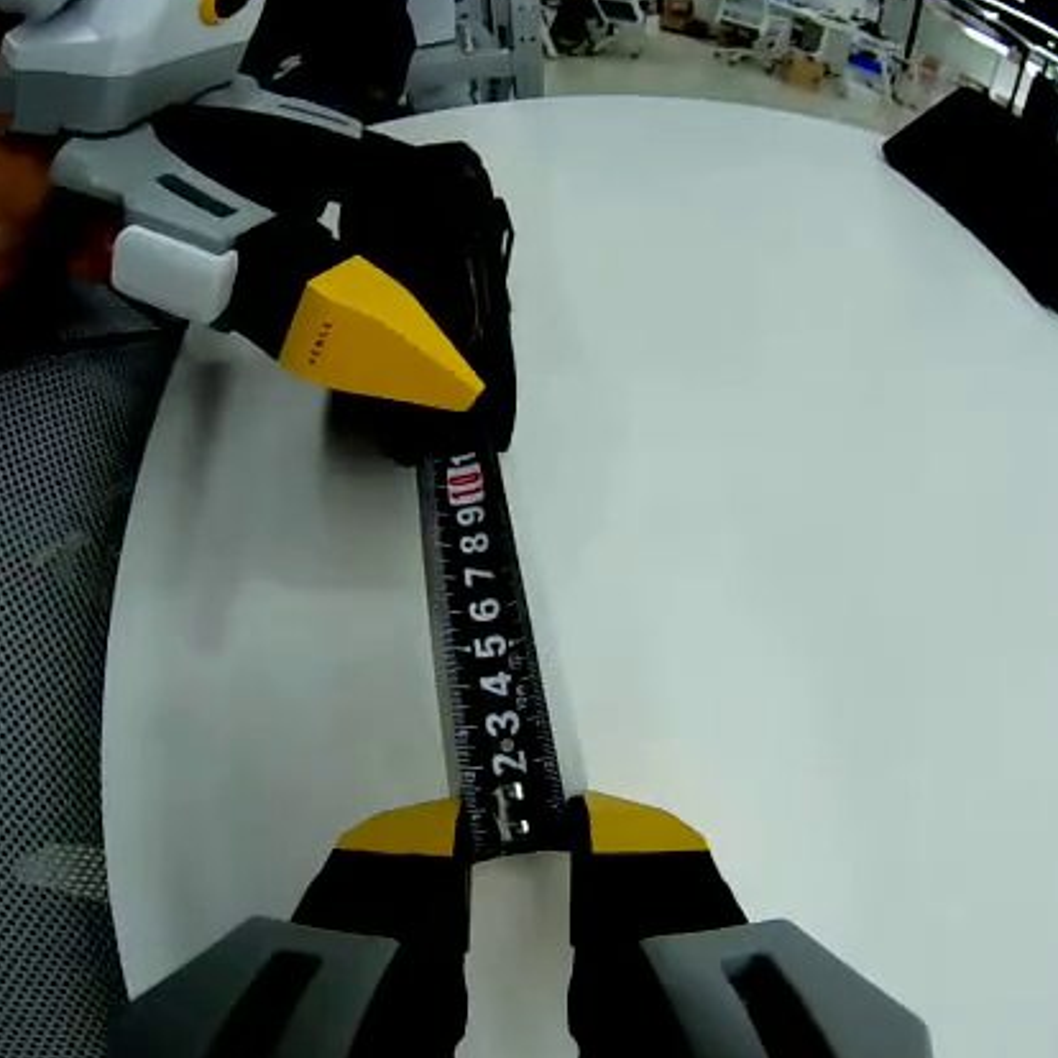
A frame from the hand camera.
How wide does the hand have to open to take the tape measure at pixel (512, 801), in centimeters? roughly 2.3 centimeters
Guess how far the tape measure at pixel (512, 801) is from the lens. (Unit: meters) The depth is 0.105 meters.
